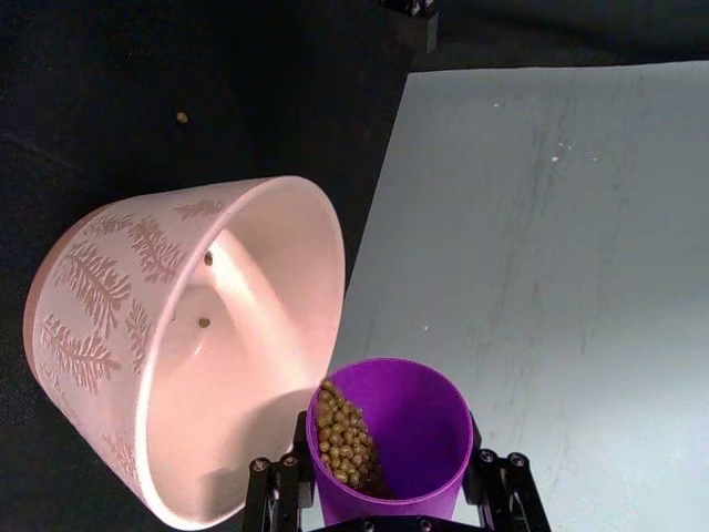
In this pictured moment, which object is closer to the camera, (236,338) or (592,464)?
(236,338)

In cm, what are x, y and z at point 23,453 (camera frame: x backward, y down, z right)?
(-16.9, 7.3, -12.9)

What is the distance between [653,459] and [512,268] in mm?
326

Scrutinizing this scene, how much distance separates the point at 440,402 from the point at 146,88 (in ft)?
0.570

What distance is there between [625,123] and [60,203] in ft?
2.623

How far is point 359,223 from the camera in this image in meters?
0.450

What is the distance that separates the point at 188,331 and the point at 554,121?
2.369ft

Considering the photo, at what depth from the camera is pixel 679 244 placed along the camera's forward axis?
25.37 inches

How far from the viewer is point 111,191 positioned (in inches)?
7.02

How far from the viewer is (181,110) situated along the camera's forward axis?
0.667ft

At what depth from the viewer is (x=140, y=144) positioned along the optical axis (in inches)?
7.36

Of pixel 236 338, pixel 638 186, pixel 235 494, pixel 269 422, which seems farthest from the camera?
pixel 638 186

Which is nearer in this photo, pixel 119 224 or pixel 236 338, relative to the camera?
pixel 119 224

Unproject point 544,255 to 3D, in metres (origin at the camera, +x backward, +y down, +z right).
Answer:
(-0.696, -0.018, 0.305)

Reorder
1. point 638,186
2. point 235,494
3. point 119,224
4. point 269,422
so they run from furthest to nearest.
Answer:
point 638,186, point 269,422, point 235,494, point 119,224

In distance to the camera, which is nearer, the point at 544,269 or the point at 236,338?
the point at 236,338

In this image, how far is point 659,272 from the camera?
64.5 centimetres

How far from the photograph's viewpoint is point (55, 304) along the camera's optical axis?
14.3cm

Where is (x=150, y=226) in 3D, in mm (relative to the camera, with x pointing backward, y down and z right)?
(-137, -13, -64)

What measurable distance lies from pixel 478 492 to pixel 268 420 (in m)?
0.113

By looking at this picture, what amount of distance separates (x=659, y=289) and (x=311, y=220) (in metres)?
0.649

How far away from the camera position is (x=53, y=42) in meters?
0.148

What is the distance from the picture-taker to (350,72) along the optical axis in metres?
0.364
